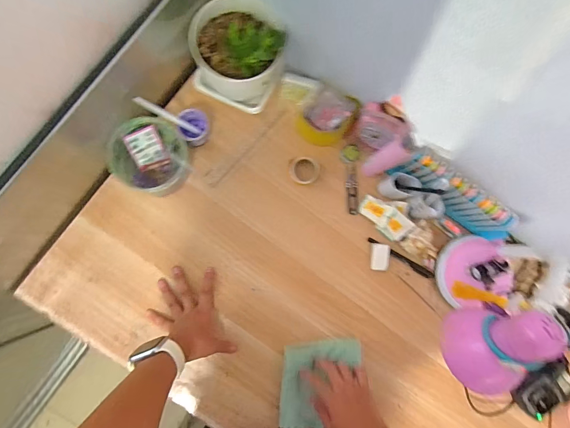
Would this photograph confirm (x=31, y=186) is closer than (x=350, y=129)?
Yes

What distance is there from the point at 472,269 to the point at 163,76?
63.2cm

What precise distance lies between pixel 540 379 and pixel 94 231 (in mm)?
832

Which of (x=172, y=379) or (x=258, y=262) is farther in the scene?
(x=258, y=262)

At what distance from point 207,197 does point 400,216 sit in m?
0.348

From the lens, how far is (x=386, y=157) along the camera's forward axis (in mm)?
585

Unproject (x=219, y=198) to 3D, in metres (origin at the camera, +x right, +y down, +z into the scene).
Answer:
(-0.118, -0.027, 0.594)

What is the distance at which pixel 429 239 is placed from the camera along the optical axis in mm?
587

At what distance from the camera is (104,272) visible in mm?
570

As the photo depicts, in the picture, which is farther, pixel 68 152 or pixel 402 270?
pixel 402 270

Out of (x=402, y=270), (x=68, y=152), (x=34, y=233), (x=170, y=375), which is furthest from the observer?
(x=402, y=270)

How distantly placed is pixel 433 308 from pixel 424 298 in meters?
0.024

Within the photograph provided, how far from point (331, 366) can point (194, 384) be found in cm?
23.6

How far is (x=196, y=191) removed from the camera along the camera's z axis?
59.0 cm

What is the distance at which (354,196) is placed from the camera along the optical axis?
24.45 inches

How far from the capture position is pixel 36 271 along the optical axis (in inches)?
21.68

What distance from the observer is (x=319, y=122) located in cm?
58.4

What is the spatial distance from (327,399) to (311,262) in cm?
22.2

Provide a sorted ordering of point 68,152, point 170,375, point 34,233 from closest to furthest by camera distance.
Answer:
1. point 170,375
2. point 68,152
3. point 34,233

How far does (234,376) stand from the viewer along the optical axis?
0.574 m

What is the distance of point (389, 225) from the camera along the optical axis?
1.958 feet

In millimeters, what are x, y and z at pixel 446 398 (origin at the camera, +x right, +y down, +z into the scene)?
(297, 341, 599)

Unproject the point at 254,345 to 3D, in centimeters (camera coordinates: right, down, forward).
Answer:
(-5.4, 23.4, 58.7)
